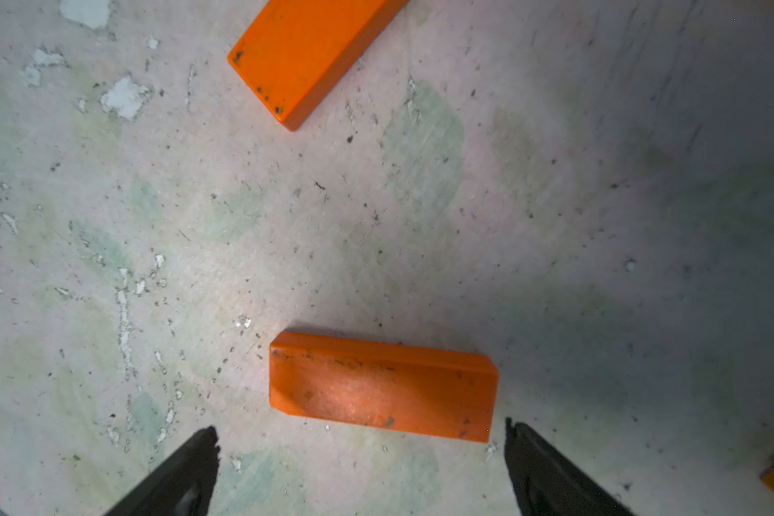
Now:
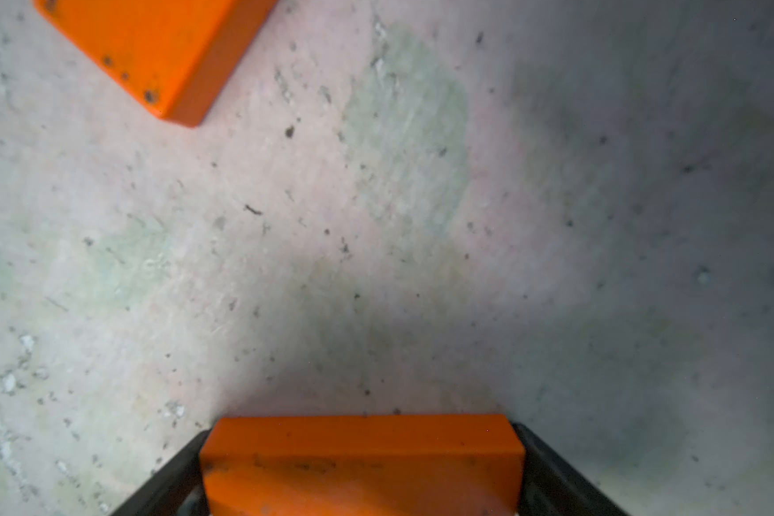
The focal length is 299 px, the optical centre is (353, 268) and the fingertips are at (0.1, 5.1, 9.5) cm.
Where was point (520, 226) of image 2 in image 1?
[495, 214]
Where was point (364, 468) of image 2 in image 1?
[382, 370]
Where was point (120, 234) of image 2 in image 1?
[234, 193]
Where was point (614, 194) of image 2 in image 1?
[562, 199]
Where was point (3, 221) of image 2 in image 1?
[165, 178]
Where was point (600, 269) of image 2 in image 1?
[553, 251]
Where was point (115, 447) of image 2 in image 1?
[197, 346]
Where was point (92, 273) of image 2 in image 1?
[211, 216]
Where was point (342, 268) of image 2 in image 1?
[372, 231]
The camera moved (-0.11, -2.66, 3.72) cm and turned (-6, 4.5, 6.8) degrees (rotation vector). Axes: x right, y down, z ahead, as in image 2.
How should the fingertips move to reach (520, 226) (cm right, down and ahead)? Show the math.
Same point in image 1: (495, 214)
Lens distortion: small
Corrected for the turn = (495, 214) rotated by (6, -4.5, -6.8) degrees = (462, 168)
Disparity in x = 462 - 520 = -58 px
Pixels from centre = 462 - 353 = 109 px
Depth = (focal length * move right - pixels from centre * move ahead) / disparity = (299 * (-0.11) - 109 * 3.72) / (-58) = (-32.89 - 405.48) / (-58) = -438.37 / (-58) = 7.6 cm
Right of the camera = (x - centre x) * depth / focal length = (520 - 353) * 7.6 / 299 = 4.2 cm
Down from the camera = (y - centre y) * depth / focal length = (226 - 268) * 7.6 / 299 = -1.1 cm
From the fingertips = (right, down, depth) - fingertips = (4.2, -1.1, 7.6) - (0.1, 5.1, 9.5) = (4.1, -6.2, -1.9) cm
Between the fingers? no
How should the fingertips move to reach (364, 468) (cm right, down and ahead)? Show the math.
Same point in image 1: (382, 370)
Lens distortion: small
Corrected for the turn = (382, 370) rotated by (6, -4.5, -6.8) degrees = (368, 333)
Disparity in y = 333 - 468 = -135 px
Pixels from centre = 333 - 268 = 65 px
Depth = (focal length * move down - pixels from centre * move ahead) / disparity = (299 * (-2.66) - 65 * 3.72) / (-135) = (-795.34 - 241.8) / (-135) = -1037.14 / (-135) = 7.7 cm
Right of the camera ≈ 0.3 cm
Down from the camera ≈ 4.8 cm
From the fingertips = (right, down, depth) - fingertips = (0.3, 4.8, 7.7) - (0.1, 5.1, 9.5) = (0.2, -0.3, -1.8) cm
Between the fingers? maybe
